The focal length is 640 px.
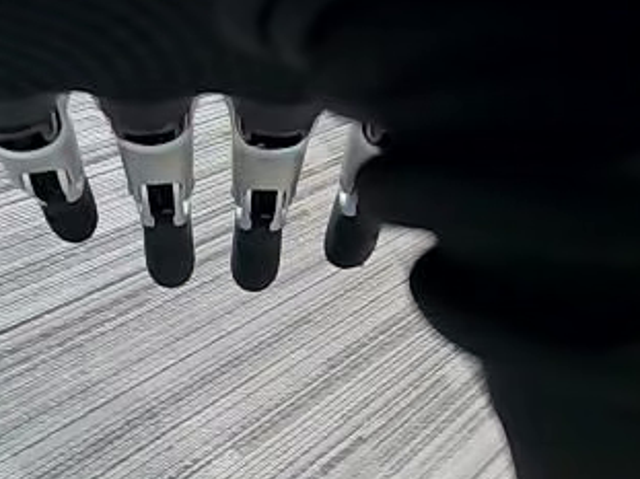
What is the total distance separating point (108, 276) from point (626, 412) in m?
0.591

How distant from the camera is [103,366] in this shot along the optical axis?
1.848ft

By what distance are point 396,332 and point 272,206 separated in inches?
25.82

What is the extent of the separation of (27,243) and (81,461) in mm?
212

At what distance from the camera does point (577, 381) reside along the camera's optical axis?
0.068 meters

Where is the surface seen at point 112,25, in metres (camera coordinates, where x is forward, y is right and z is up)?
(0.078, -0.025, 0.025)

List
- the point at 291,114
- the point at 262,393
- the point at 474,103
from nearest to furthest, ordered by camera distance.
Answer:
the point at 474,103 < the point at 291,114 < the point at 262,393

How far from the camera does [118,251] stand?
2.056ft

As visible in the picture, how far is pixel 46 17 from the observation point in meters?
0.077

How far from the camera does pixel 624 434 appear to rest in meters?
0.069

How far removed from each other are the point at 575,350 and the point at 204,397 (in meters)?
0.578

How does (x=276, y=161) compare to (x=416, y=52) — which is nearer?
(x=416, y=52)

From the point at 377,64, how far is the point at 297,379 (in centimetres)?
64.4

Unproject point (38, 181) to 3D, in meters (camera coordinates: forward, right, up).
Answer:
(0.149, -0.067, 0.014)

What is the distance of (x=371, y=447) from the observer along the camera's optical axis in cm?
70.5

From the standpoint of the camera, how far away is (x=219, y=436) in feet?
1.962

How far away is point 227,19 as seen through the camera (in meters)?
0.074

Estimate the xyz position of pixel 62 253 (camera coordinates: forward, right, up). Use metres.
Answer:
(0.594, -0.246, -0.012)

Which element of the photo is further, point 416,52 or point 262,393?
point 262,393

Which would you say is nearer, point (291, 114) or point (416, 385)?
point (291, 114)

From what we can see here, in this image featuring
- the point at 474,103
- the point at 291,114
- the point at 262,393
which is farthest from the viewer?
the point at 262,393

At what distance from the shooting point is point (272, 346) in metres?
0.685

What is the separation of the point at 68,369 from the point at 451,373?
50.1cm
